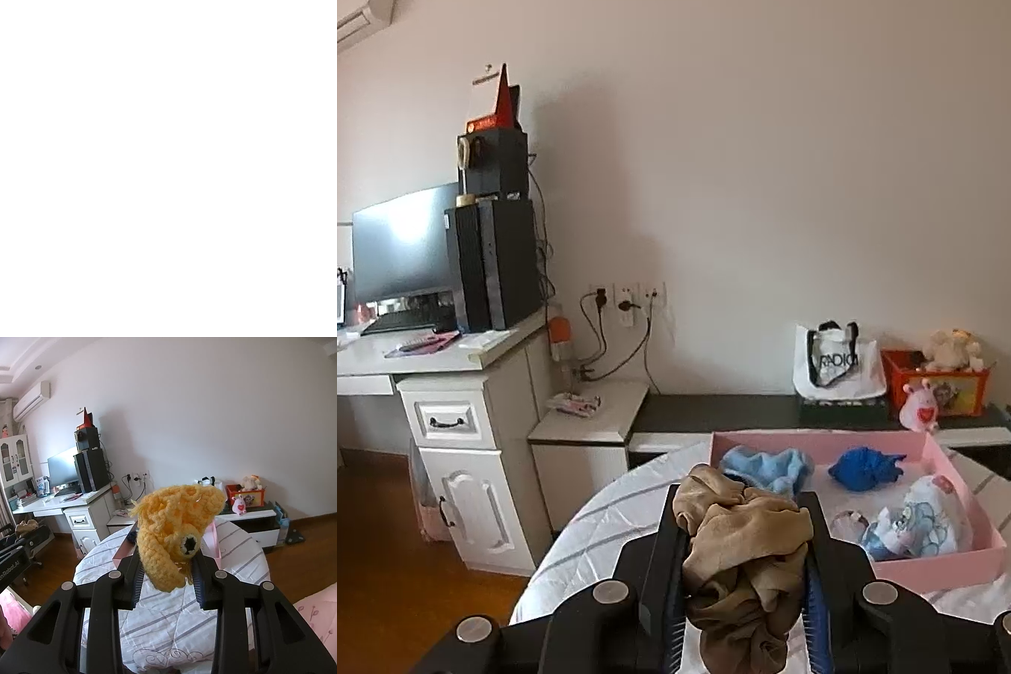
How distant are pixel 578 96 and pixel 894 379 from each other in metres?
1.448

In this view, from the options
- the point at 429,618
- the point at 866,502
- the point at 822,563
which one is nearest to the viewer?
the point at 822,563

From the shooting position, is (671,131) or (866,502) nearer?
(866,502)

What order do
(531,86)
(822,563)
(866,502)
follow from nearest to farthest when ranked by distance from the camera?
(822,563) < (866,502) < (531,86)

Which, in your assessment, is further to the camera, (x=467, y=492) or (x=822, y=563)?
(x=467, y=492)

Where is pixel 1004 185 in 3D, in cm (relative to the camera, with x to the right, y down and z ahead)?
(113.6, -58.2, 130.9)

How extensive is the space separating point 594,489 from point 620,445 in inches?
7.84

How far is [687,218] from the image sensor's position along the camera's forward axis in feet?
5.057

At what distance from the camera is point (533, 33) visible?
1450 mm

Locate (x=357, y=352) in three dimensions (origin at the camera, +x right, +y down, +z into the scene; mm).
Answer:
(-1096, 20, 1357)

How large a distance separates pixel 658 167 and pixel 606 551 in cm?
131.6

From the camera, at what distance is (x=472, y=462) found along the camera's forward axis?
1265 millimetres

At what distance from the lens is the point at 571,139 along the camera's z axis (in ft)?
5.021

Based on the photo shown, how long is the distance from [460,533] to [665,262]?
3.802ft

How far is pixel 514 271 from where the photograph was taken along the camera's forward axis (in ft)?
4.657

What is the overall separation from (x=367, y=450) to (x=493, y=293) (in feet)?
5.180

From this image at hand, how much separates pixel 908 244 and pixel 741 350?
695mm

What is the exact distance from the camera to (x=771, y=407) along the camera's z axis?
5.055ft

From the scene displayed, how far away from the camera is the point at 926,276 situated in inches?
57.22

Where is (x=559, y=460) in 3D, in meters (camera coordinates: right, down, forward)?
(-0.364, 0.375, 1.401)

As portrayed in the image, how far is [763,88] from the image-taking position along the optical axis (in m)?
1.387

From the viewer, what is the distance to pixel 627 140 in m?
1.504

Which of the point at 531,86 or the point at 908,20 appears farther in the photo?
the point at 531,86
